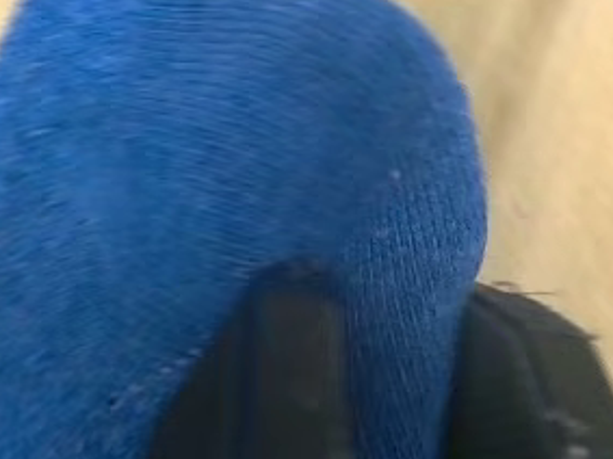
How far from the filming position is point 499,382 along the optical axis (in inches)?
3.00

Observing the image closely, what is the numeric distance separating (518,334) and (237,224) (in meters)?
0.04

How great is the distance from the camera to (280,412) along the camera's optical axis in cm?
6.8

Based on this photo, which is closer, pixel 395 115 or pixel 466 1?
pixel 395 115

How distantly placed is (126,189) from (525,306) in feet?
0.16

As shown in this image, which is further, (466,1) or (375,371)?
(466,1)

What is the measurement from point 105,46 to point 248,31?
1.8 centimetres

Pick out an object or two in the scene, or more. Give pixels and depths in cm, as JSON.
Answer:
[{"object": "blue sock", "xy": [61, 273], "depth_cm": 10.0}]

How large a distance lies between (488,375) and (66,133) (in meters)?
0.06

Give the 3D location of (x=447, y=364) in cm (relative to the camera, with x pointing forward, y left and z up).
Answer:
(8.5, -1.4, -1.4)

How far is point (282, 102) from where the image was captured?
0.10m

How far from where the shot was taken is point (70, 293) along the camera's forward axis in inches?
3.89

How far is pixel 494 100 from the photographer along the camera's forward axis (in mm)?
169

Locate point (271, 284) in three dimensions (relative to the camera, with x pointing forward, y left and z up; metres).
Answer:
(0.094, 0.004, -0.006)

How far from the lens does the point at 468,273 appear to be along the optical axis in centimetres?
9.2

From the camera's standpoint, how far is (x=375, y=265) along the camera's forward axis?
0.09 meters

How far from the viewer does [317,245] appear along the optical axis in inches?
3.77
